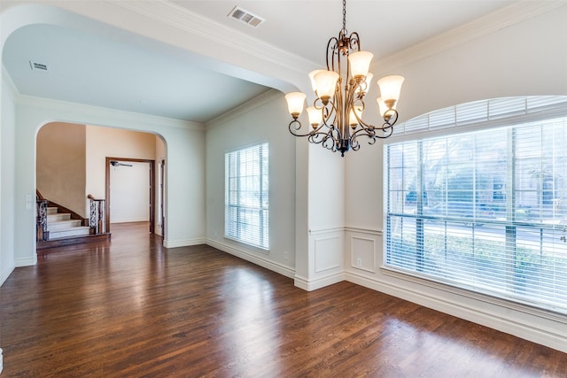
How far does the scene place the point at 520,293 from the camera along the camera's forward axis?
2715mm

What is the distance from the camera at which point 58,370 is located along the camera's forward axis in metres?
2.16

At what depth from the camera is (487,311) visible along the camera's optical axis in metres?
2.89

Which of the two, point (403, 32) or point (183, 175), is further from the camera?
point (183, 175)

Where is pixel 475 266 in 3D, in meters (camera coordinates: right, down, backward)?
(2.09, 0.85, -3.00)

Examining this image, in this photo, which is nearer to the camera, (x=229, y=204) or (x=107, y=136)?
(x=229, y=204)

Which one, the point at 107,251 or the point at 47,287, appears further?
the point at 107,251

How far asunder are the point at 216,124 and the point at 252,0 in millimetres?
4369

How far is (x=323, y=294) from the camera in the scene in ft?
12.3

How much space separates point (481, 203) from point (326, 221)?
1.90 metres

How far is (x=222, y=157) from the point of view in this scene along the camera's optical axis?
6.46 meters

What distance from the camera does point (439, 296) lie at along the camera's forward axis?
10.6 ft

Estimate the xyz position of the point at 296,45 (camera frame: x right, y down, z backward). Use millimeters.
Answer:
(154, -1721, -3303)

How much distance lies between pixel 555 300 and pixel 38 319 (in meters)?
5.18

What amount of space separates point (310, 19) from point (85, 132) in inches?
330

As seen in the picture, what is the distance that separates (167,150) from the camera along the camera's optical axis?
264 inches

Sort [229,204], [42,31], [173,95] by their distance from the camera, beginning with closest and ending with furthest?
[42,31], [173,95], [229,204]

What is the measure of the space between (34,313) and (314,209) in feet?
11.7

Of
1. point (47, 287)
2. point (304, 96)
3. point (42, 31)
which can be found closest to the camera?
point (304, 96)

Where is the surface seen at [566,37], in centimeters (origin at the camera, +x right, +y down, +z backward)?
(247, -132, -240)

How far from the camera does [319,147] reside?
3982 millimetres

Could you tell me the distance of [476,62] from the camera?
292 cm

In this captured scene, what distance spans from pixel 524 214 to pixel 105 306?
4.71m
